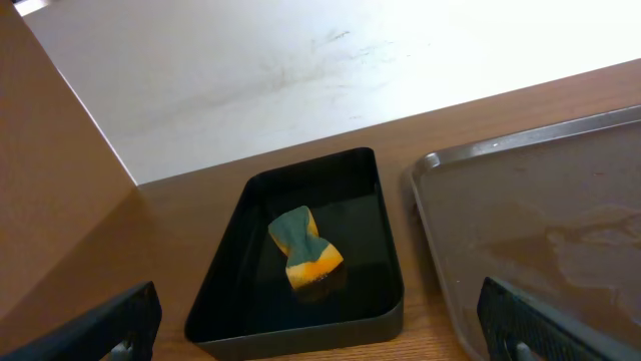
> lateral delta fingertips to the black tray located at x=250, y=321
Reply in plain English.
Should be 6.8 cm to the left.
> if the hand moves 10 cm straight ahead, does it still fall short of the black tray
Yep
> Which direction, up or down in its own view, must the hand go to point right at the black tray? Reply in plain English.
Should be down.
